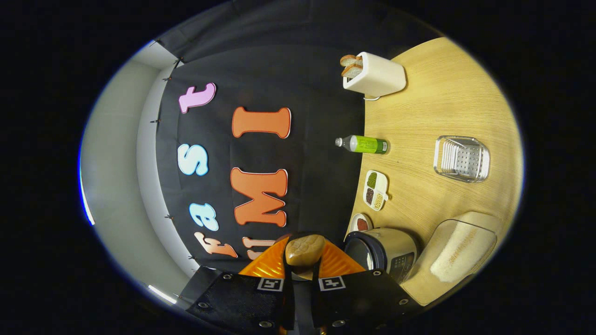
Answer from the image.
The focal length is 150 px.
Input: Do you think the spot at pixel (229, 177) or the spot at pixel (337, 278) is closer to the camera?
Output: The spot at pixel (337, 278).
Input: From the camera, how far is the spot at pixel (255, 111)?
Output: 25.3 inches.
Input: Which is nearer in depth, the spot at pixel (268, 113) or the spot at pixel (279, 225)?
Output: The spot at pixel (268, 113).
Input: Measure the spot at pixel (255, 111) to the spot at pixel (267, 146), straight line.
Output: 8.0 inches.
Input: Find the depth of the spot at pixel (267, 146).
Output: 27.3 inches.
Input: Is the spot at pixel (281, 211) out past 10 inches from the camera? (Y/N)
Output: Y.
Input: The spot at pixel (337, 278) is how far from the spot at pixel (268, 113)?
Output: 28.4 inches.
